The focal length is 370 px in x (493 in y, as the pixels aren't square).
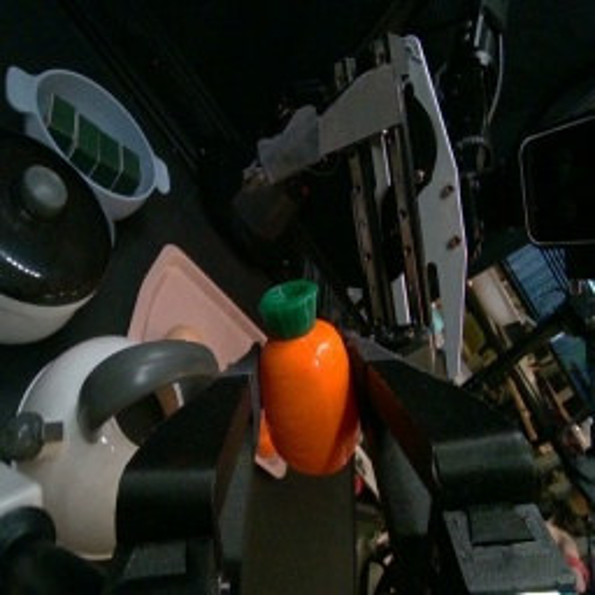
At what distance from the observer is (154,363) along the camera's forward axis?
0.229 meters

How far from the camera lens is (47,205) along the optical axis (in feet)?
0.833

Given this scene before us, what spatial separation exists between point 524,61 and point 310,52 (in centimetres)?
35.9

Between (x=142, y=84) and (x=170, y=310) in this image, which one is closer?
(x=170, y=310)

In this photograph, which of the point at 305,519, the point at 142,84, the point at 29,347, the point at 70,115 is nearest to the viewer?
the point at 29,347

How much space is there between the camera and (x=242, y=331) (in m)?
0.509

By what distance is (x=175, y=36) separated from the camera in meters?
0.590

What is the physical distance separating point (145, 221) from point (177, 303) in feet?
0.283

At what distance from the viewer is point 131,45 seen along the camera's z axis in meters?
0.555

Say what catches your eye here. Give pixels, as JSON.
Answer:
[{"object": "orange carrot", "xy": [305, 391]}]

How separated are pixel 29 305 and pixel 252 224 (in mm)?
366

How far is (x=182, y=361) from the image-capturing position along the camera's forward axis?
0.791 feet

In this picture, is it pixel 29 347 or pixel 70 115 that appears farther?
pixel 70 115

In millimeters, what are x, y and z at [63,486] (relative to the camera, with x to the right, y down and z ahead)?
(-139, 83, 214)

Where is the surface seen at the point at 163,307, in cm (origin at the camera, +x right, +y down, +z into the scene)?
(-15.3, 0.7, 41.2)

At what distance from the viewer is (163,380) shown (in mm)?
233

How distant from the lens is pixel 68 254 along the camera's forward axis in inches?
10.47

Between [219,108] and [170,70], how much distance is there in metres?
0.088
